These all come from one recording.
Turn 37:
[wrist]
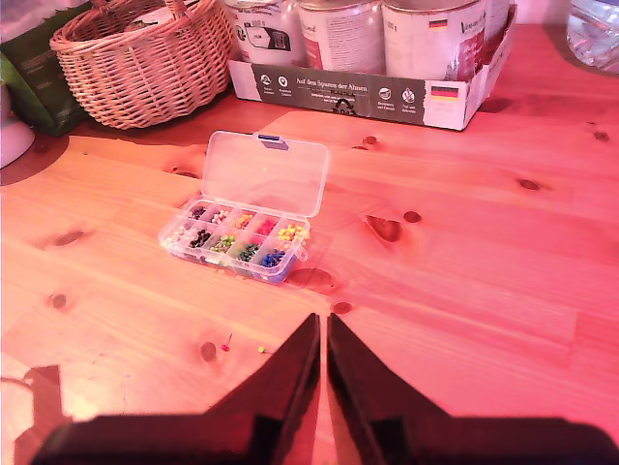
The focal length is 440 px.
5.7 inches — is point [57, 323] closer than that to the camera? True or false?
false
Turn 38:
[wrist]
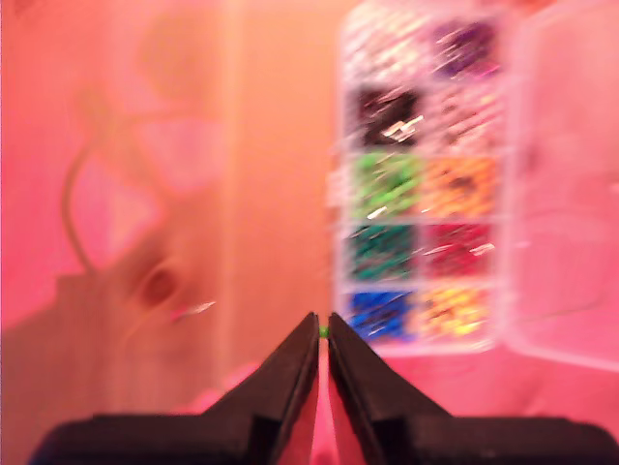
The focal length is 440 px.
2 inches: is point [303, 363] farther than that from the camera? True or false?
true
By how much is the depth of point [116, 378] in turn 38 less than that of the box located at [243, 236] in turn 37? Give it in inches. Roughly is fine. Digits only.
8
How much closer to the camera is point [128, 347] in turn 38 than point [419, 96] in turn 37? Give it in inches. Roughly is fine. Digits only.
11
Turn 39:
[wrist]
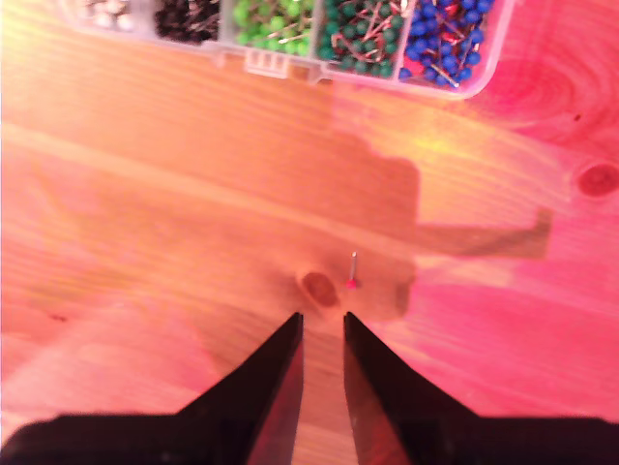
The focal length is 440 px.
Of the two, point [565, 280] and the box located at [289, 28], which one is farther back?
point [565, 280]
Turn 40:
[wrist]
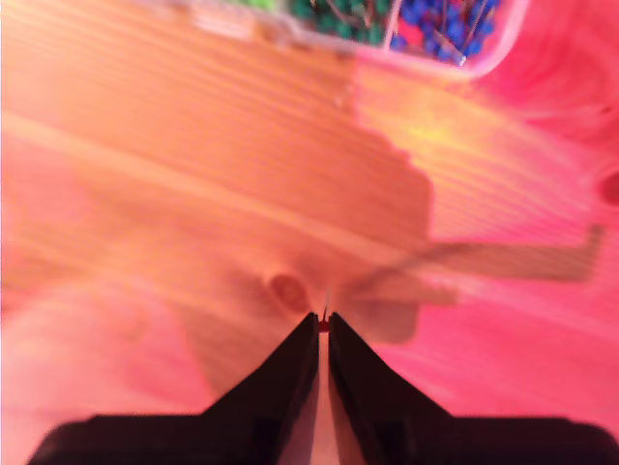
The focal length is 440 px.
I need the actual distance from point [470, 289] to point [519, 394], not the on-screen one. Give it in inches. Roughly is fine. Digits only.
2
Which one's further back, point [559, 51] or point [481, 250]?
point [481, 250]
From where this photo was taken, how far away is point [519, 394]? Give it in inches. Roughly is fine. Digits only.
6
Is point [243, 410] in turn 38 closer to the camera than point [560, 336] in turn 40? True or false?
true
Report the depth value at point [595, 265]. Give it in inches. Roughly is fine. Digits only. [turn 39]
6
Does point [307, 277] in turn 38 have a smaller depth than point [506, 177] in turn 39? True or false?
false
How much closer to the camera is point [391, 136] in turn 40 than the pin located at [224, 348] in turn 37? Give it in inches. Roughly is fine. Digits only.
8
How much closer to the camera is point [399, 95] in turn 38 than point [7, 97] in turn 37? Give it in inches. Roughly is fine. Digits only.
15
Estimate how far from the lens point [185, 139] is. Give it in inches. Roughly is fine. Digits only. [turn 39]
6
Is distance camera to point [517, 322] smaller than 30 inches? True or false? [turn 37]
true
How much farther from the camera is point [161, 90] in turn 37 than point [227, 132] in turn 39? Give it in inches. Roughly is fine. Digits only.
15
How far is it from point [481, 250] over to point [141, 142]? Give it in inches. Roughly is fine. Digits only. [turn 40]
4
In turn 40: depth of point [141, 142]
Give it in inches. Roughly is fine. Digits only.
5
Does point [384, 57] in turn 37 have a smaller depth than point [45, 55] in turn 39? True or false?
false
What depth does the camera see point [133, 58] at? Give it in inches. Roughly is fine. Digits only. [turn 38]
6
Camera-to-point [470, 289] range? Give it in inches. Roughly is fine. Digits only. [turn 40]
5
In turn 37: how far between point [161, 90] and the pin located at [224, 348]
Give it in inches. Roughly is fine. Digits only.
14
